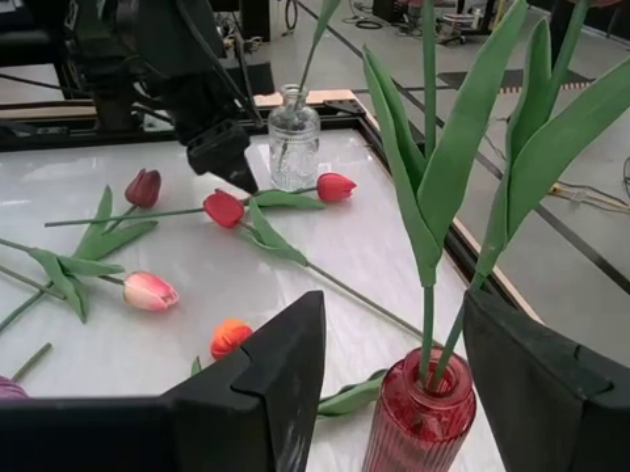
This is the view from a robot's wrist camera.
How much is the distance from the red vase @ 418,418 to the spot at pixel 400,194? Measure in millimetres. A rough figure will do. roughly 114 mm
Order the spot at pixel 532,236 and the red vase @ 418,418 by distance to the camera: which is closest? the red vase @ 418,418
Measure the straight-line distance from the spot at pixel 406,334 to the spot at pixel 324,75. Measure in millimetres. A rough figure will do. roughly 3391 mm
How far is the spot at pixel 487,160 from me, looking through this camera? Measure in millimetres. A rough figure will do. roughly 2480 mm
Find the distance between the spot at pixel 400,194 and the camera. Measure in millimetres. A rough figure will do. roughly 154 mm
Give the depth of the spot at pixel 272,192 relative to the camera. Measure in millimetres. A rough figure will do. roughly 531 mm
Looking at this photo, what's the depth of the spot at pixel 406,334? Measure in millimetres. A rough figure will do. roughly 387 mm
